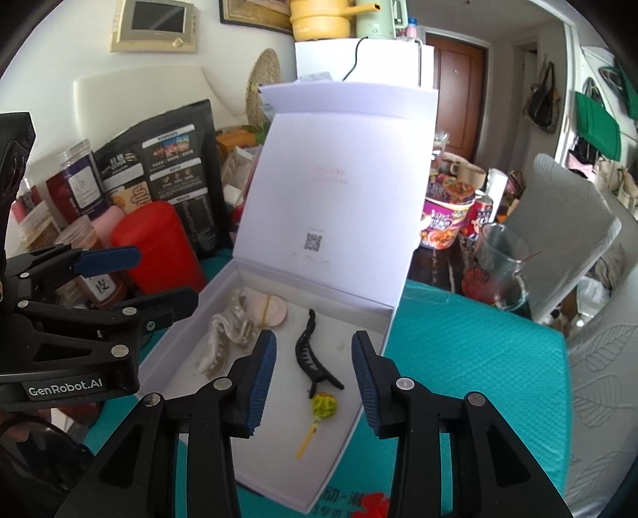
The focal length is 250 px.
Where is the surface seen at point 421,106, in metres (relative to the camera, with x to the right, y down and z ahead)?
(0.119, -0.183, 0.207)

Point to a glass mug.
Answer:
[500, 262]

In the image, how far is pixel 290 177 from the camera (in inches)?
11.42

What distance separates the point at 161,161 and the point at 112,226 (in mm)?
120

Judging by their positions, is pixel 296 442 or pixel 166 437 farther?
pixel 296 442

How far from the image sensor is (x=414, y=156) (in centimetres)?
23.6

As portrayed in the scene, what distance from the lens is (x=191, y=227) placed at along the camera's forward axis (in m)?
0.353

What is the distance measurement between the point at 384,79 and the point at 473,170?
442 mm

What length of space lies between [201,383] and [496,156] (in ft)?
11.421

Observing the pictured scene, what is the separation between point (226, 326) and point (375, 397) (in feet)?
0.740

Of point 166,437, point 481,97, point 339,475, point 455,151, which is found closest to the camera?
point 166,437

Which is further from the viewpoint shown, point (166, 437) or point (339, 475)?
point (339, 475)

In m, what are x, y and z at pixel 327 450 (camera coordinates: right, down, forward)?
(0.014, 0.174, 0.195)

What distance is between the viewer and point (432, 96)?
186 millimetres

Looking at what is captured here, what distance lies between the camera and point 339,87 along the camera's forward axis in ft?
0.727

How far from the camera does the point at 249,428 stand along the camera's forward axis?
0.065 meters

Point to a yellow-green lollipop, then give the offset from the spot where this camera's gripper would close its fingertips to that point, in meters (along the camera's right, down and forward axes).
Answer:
[324, 404], offset (0.010, 0.090, 0.082)

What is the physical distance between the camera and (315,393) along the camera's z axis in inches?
9.38

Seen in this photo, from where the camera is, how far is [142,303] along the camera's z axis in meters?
0.096
